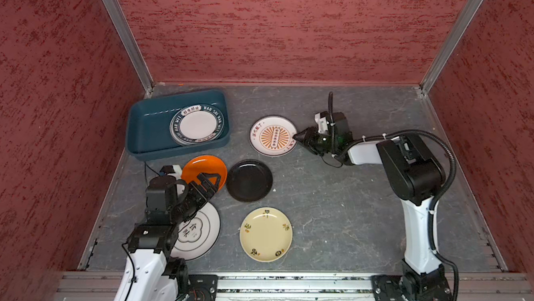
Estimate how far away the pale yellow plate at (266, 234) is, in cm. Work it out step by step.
Actual span: about 15.8 cm
Edges: (239, 234), (293, 234)
Apparent span = 293 - 239 = 54 px
Focal length: about 290 px
Distance from the camera = focal length * actual span / apparent span = 290 * 15.8 / 54 = 84.9 cm
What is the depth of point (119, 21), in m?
1.02
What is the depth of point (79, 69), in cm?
83.8
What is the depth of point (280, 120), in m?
1.11
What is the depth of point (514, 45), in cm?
83.2
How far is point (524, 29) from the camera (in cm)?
80.0
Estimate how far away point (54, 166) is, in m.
0.74
